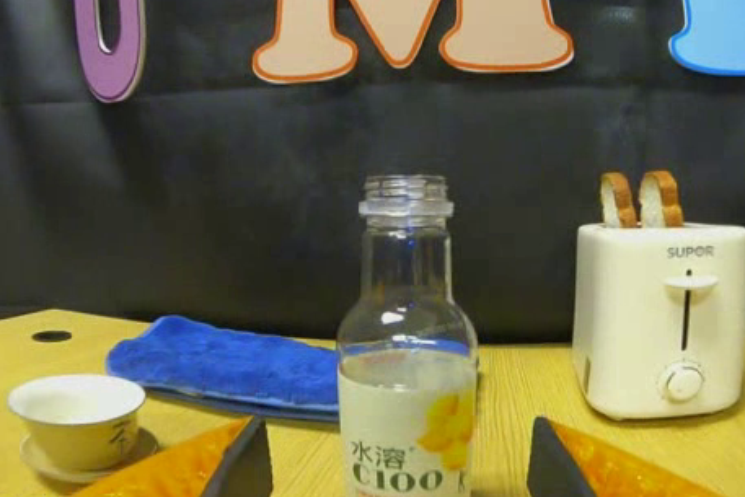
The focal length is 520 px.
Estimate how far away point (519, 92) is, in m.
0.59
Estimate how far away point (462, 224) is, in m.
0.62
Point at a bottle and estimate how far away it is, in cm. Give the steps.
Location: (406, 334)
Opposite edges: (337, 366), (474, 361)
Size in pixels = √((474 − 337)² + (366 − 361)²) = 137 px
True size ≈ 6.1 cm
Depth = focal length × true size / size in pixels = 520 × 6.1 / 137 = 23.2 cm
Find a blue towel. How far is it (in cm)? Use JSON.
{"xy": [269, 375], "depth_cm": 41.1}
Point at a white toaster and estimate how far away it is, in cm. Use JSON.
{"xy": [661, 326], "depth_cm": 35.9}
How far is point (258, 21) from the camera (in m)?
0.61
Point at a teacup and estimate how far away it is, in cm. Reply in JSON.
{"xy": [80, 408], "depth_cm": 27.0}
